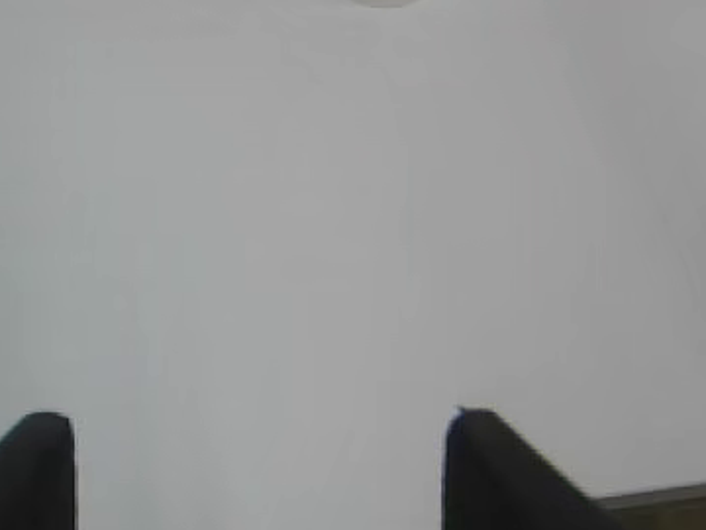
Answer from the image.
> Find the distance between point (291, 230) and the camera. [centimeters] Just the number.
42.3
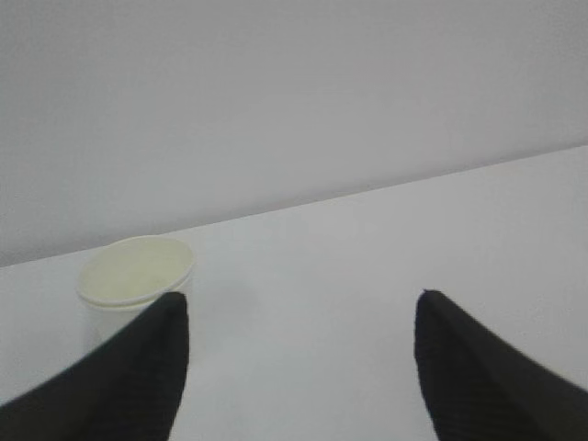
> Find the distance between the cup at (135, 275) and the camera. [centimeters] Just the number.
30.9
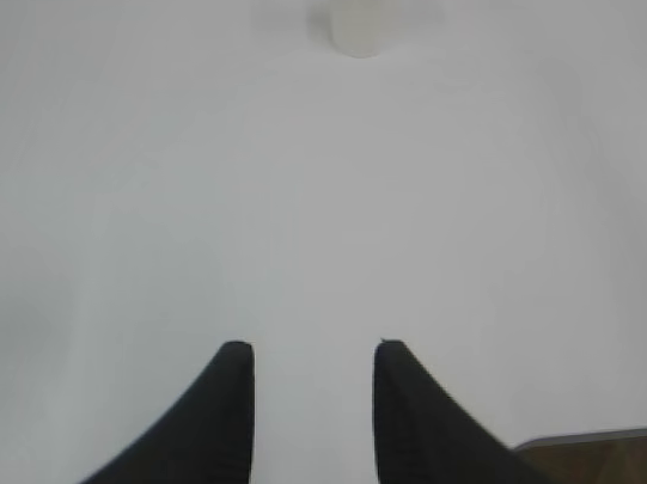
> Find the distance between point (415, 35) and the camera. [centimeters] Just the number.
57.7
